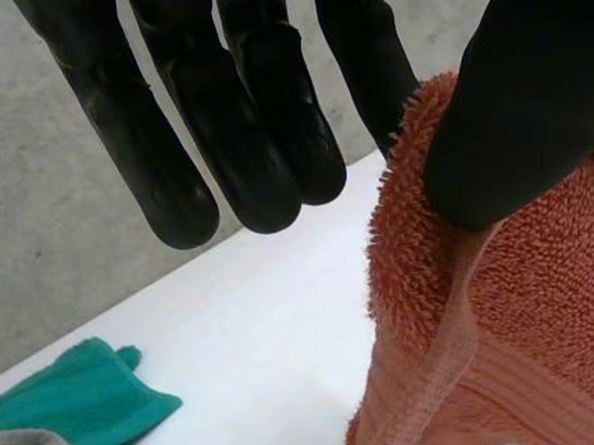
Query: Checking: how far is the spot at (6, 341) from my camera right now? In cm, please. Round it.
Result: 64 centimetres
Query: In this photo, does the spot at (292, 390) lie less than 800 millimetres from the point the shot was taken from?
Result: yes
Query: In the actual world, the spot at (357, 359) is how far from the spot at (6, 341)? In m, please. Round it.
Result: 0.48 metres
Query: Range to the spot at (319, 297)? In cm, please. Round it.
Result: 45 centimetres
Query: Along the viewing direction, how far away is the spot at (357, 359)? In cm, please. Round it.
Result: 36 centimetres
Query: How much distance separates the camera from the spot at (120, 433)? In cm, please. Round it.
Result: 38 centimetres
